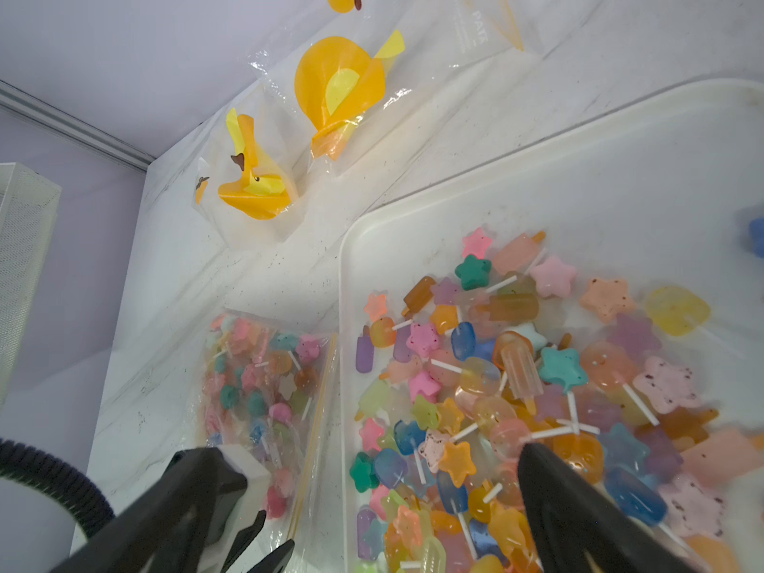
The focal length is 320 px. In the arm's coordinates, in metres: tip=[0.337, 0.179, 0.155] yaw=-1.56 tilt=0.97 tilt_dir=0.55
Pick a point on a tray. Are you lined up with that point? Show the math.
Tray: at (606, 174)
Where the gripper would land if lowered straight down: (484, 431)
Error right in the picture ≈ 0.081 m
Error up in the picture ≈ 0.136 m
Picture right, in the arm's axes = (cos(yaw), sin(yaw)) = (cos(-1.56), sin(-1.56)) = (0.011, -1.000)
Picture up, in the arm's axes = (-sin(yaw), cos(yaw)) = (1.000, 0.011)
Move = error right × picture right + error up × picture up = 0.081 × (0.011, -1.000) + 0.136 × (1.000, 0.011) = (0.137, -0.080) m
New position = tip + move = (0.337, 0.179) + (0.137, -0.080) = (0.474, 0.099) m
Distance to move = √(0.137² + (-0.080)²) = 0.159 m
Lined up (within 0.02 m)? 0.159 ≥ 0.02, so no
